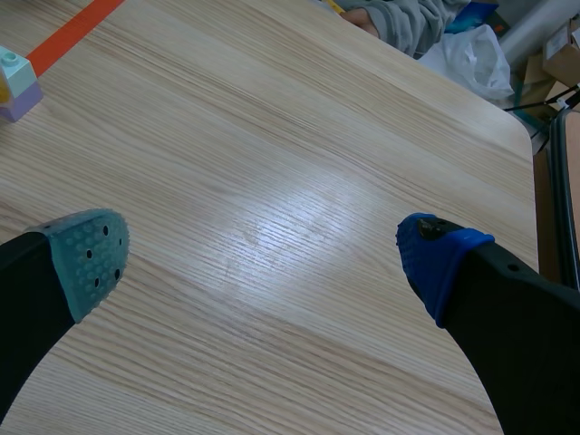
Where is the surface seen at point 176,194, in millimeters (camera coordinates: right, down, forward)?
(-98, -18, 294)

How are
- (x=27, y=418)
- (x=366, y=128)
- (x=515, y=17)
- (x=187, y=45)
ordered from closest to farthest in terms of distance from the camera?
(x=27, y=418) < (x=187, y=45) < (x=366, y=128) < (x=515, y=17)

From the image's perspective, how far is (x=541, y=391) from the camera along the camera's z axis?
0.065 m

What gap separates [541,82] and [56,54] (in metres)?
2.083

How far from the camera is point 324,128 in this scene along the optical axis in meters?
0.381

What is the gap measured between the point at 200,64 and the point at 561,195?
474 mm

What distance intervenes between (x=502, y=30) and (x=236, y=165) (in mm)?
2298

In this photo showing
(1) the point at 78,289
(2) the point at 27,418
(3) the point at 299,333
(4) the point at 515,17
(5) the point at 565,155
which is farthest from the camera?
(4) the point at 515,17

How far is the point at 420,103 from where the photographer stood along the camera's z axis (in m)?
0.455

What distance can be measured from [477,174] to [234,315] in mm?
343

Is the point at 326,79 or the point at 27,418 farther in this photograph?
the point at 326,79

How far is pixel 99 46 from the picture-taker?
0.326m

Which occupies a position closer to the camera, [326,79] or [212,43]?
[212,43]

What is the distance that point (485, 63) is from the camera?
5.776 feet

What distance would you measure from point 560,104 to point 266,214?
76.61 inches

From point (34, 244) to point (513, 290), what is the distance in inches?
4.04

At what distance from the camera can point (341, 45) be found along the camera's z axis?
0.449 metres

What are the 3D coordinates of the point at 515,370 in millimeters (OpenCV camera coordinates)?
(45, 32, 72)

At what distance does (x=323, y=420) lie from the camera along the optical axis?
26.0cm

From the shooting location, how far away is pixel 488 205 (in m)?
0.419

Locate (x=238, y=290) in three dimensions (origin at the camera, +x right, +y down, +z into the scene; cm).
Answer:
(-4.4, 5.9, 27.9)

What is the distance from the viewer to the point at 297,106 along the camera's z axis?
1.250 feet

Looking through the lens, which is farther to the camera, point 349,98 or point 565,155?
point 565,155
